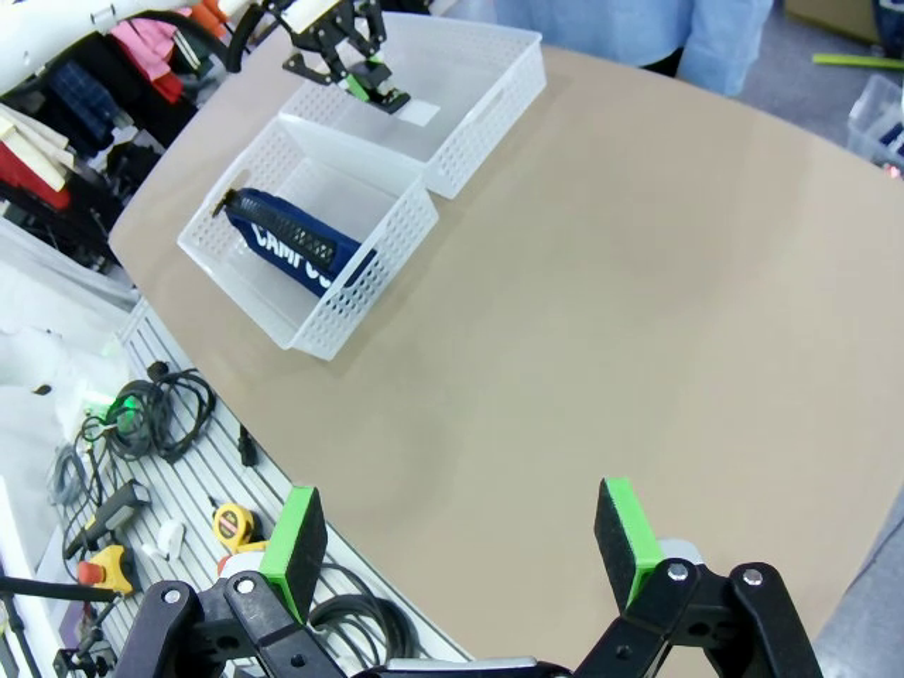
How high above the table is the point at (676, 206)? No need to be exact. About 0mm.
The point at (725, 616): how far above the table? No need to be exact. About 306mm.
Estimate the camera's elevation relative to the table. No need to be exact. About 416mm.
